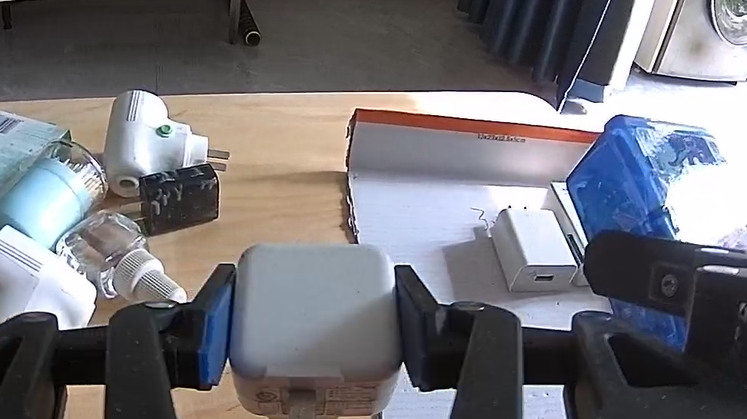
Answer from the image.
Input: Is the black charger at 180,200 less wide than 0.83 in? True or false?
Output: false
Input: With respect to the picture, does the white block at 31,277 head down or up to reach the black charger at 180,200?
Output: up
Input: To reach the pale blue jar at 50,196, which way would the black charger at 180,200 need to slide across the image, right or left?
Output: left
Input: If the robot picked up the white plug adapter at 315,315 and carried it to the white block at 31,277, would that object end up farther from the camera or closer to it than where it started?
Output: farther
